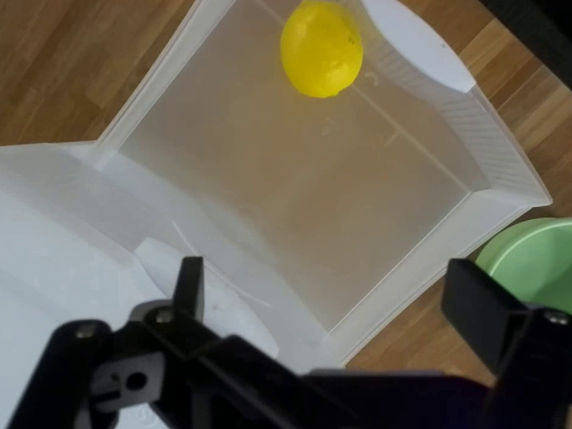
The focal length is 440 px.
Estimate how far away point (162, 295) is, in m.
0.200
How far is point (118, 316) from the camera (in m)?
0.197
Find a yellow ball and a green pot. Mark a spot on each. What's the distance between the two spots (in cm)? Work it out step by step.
Yellow ball: at (320, 32), depth ≈ 27.7 cm
Green pot: at (556, 260), depth ≈ 47.7 cm
Offset in the image plane ≈ 33.1 cm
Depth offset = 47.7 - 27.7 = 20.0 cm
Distance = sqrt(offset in the image plane^2 + depth offset^2) = sqrt(33.1^2 + 20.0^2) = 38.7 cm
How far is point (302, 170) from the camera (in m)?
0.345
